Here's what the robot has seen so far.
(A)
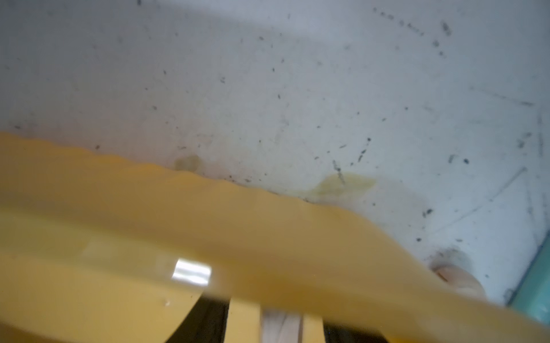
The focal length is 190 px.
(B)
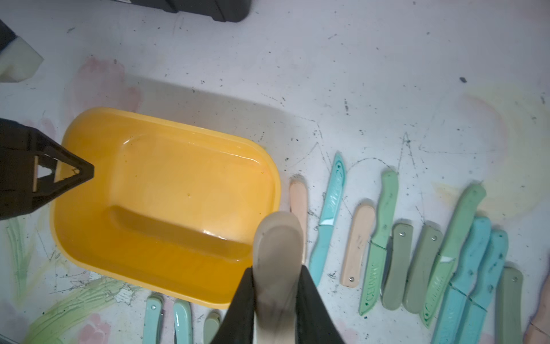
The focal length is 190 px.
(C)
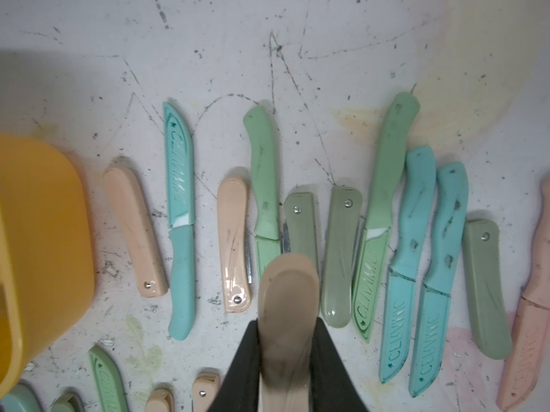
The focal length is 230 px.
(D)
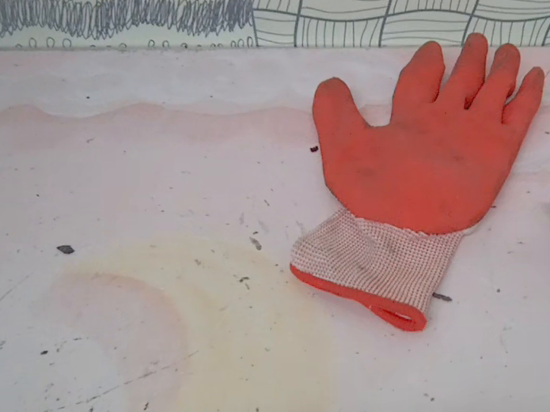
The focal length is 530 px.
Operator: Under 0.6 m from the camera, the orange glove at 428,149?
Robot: yes
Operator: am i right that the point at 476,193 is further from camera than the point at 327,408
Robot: yes
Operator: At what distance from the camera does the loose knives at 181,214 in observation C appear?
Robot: 0.177 m
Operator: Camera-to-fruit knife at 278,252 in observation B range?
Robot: 0.086 m
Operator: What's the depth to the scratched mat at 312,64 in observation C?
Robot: 0.158 m
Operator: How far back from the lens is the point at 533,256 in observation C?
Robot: 0.160 m
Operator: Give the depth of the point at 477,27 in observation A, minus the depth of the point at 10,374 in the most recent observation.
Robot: -0.160 m
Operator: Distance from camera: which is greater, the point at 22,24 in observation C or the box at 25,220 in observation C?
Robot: the point at 22,24 in observation C
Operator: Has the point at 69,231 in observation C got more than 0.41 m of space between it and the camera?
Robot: no
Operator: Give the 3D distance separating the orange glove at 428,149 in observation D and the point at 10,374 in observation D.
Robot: 0.207 m
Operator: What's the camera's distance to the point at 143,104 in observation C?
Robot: 0.173 m
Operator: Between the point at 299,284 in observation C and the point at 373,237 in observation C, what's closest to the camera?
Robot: the point at 299,284 in observation C
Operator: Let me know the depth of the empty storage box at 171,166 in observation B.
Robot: 0.263 m
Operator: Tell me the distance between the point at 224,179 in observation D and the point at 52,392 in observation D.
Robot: 0.129 m
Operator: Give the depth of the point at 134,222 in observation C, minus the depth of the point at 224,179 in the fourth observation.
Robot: -0.132 m
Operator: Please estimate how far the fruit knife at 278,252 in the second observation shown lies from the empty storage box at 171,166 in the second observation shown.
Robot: 0.229 m
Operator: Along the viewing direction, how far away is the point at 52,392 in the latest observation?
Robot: 0.226 m
